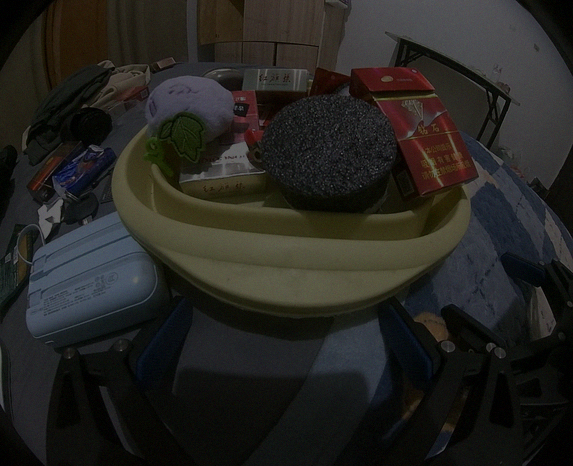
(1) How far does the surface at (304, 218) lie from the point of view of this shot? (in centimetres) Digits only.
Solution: 10.5
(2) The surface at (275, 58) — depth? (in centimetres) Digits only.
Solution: 157.7
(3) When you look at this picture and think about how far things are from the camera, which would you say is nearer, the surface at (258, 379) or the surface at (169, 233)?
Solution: surface at (169, 233)
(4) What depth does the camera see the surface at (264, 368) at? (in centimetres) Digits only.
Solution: 11.5
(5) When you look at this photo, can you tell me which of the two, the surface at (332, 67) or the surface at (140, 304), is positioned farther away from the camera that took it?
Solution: surface at (332, 67)
